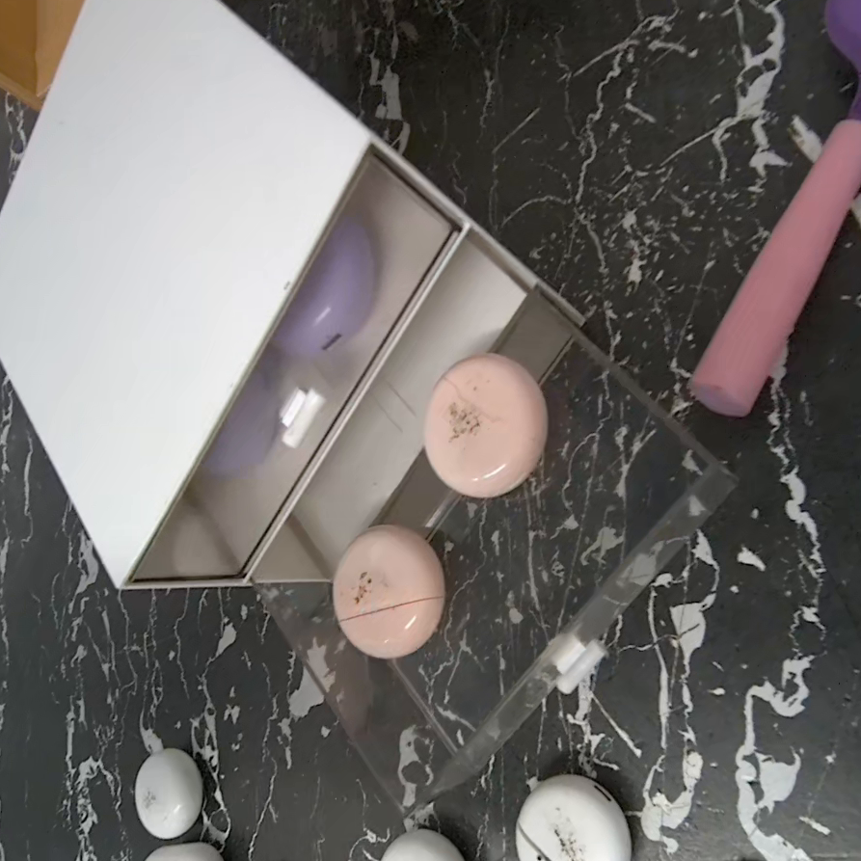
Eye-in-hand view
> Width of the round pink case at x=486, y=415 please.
4.7 cm
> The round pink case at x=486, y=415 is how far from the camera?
23.1 cm
